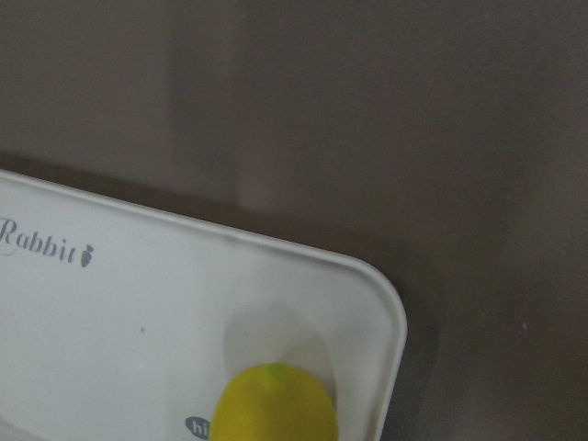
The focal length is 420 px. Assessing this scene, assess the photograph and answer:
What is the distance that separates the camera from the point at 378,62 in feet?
0.620

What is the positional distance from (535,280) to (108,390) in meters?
0.268

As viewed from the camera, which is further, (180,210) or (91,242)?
(91,242)

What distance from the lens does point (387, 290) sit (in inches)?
7.94

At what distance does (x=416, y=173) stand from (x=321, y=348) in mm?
106

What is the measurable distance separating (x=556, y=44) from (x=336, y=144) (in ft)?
0.318

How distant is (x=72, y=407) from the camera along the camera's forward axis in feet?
0.993

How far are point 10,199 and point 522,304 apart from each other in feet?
0.992

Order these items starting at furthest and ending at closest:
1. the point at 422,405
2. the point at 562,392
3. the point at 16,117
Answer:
the point at 16,117, the point at 422,405, the point at 562,392

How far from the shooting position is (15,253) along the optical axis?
282mm

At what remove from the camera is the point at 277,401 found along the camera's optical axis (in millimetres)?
195

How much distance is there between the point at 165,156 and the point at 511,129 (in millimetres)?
171

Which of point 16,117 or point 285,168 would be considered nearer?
point 285,168

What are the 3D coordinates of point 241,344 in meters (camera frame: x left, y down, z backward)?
(0.031, 0.072, -0.246)

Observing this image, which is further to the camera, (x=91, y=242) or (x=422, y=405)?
(x=91, y=242)

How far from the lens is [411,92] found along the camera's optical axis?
7.40 inches

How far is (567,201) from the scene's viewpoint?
180 millimetres

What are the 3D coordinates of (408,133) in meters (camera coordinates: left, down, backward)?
(-0.051, -0.039, -0.193)

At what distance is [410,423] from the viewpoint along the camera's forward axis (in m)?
0.229

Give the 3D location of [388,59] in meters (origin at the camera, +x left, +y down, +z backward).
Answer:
(-0.041, -0.071, -0.187)

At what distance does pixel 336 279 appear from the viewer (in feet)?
0.714

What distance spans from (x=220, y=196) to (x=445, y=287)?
12.3 cm

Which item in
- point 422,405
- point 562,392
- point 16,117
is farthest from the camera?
point 16,117
